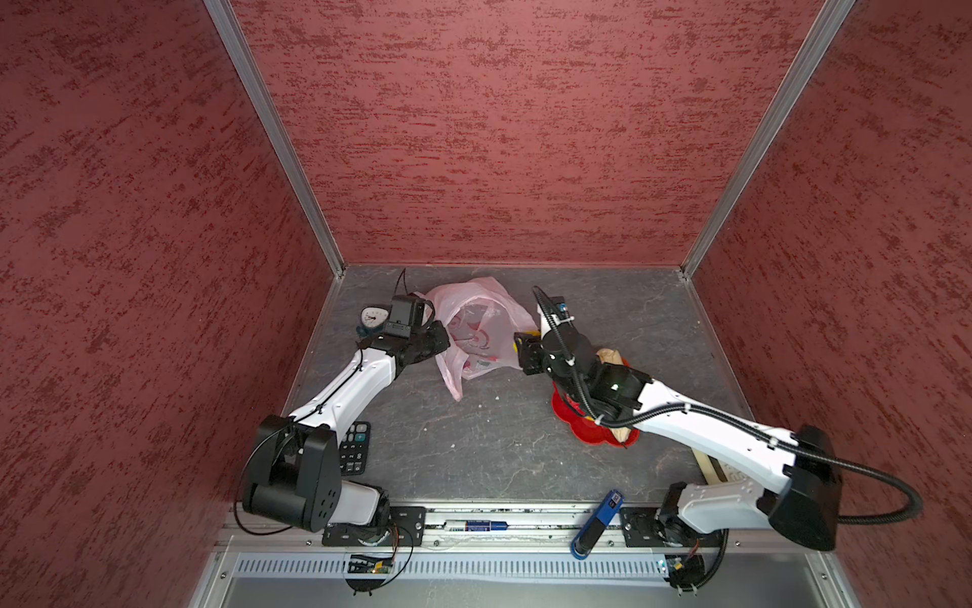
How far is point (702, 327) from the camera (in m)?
1.129
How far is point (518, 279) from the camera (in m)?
1.206
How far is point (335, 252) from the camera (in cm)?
120.8
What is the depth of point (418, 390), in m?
0.955
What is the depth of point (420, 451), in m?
0.855
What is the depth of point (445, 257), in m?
1.258
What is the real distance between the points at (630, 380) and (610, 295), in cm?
66.4
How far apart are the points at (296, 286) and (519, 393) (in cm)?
68.6
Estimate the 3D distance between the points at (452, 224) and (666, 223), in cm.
66.7
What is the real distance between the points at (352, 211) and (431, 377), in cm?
55.6
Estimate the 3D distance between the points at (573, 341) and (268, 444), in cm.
40.8
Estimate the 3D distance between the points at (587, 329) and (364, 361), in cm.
70.0
